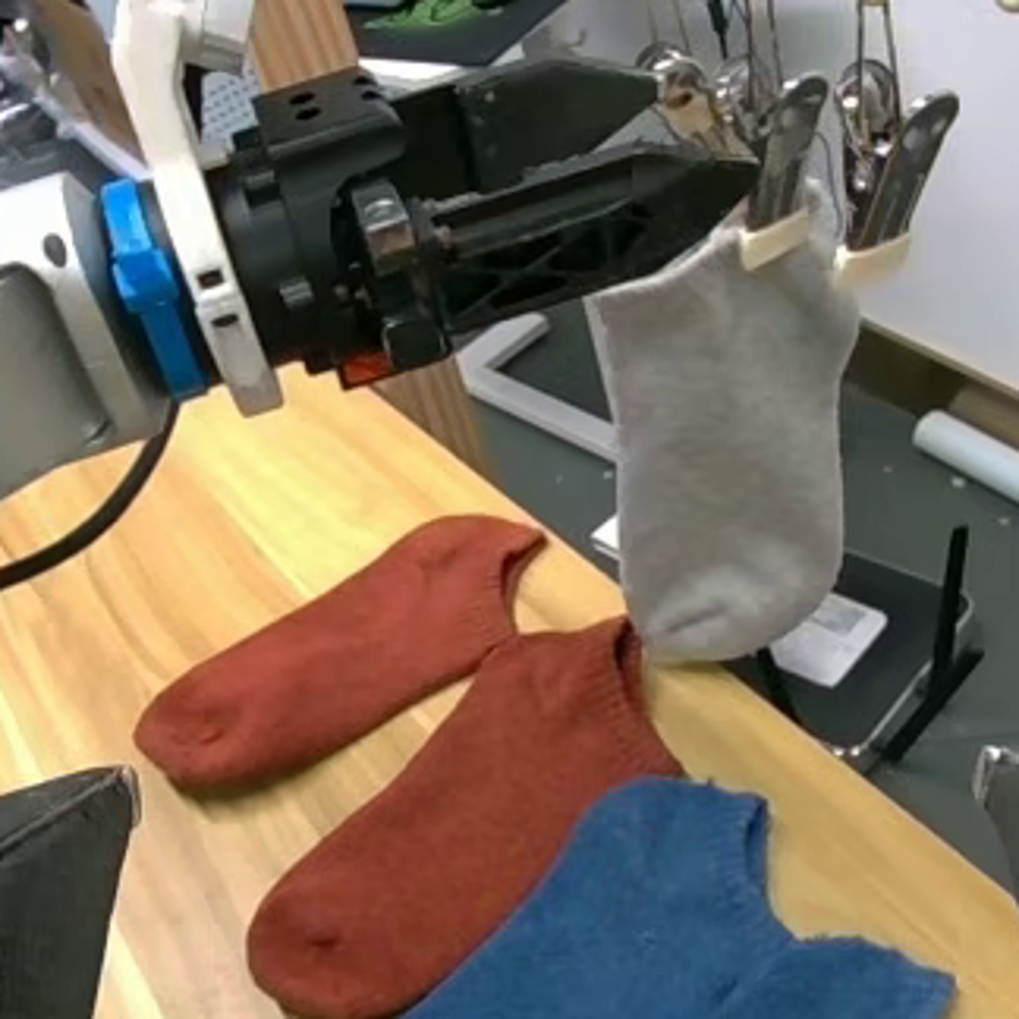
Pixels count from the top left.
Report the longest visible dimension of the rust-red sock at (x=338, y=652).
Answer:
19.1 cm
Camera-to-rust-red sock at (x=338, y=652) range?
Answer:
51.9 cm
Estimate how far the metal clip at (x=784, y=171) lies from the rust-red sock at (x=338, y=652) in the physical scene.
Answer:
28.3 cm
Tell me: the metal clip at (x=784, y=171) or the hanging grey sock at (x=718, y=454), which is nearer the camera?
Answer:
the metal clip
